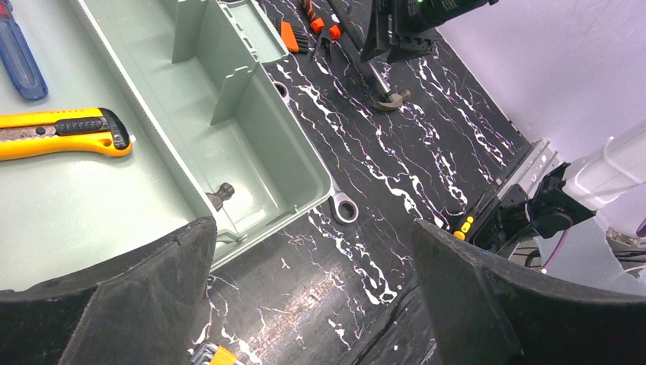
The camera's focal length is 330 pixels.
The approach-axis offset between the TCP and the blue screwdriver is 0.135 metres.
